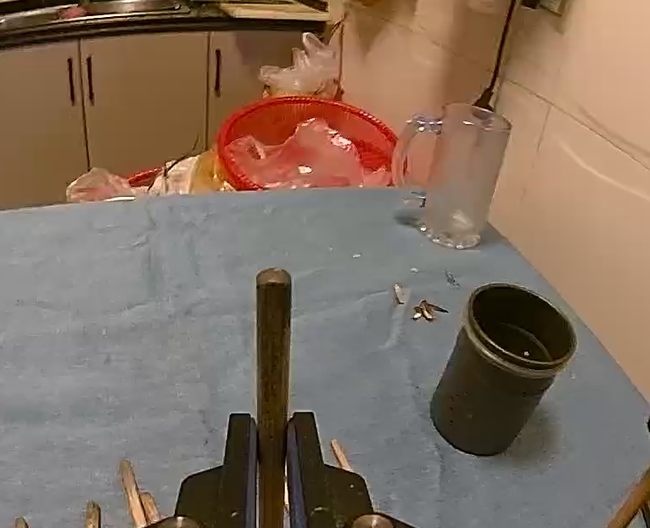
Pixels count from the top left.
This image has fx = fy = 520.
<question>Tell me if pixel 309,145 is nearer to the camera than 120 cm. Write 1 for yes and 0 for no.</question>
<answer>1</answer>
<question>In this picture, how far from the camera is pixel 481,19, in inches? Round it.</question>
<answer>30 in</answer>
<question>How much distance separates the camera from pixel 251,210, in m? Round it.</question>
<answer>0.59 m</answer>
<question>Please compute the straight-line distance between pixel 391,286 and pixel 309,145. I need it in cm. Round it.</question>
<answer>43 cm</answer>
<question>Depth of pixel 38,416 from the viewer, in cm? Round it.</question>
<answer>31 cm</answer>
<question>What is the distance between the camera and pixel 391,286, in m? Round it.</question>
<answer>0.51 m</answer>
